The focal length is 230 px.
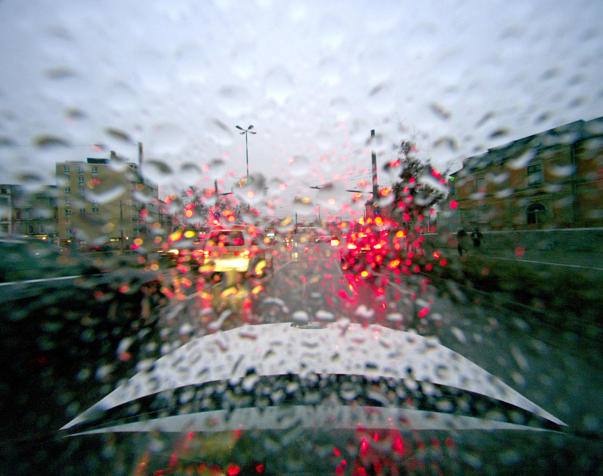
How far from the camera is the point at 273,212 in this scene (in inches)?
789

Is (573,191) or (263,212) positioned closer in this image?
(263,212)

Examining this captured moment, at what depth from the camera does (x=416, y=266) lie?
10.4 metres

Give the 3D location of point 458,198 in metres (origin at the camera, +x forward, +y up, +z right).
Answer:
(36.89, 6.13, 24.92)

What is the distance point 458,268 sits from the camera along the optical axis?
701 centimetres

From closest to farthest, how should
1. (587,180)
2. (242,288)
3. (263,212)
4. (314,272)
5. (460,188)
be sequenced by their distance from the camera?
(242,288), (314,272), (263,212), (587,180), (460,188)

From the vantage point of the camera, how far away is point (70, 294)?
2452mm

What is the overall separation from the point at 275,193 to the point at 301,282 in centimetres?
1353

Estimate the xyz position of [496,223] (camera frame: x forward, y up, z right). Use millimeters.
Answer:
(32350, 1860, 27400)

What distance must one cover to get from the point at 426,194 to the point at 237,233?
906cm

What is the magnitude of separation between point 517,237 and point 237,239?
1820 centimetres

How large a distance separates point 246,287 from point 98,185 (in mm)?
74802

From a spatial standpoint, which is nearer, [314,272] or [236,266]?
[236,266]

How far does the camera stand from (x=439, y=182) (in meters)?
10.9

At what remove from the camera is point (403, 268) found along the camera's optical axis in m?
10.6

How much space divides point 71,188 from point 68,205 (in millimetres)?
4354

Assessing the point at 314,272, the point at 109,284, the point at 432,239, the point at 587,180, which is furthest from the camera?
the point at 587,180

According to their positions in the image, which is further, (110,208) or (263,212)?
(110,208)

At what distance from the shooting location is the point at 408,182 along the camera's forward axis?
10.5 m

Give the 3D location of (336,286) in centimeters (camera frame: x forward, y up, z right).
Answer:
(1173, -256, 162)

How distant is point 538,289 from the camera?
480cm

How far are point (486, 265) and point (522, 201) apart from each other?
32338 millimetres

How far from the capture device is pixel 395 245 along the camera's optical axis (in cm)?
1669
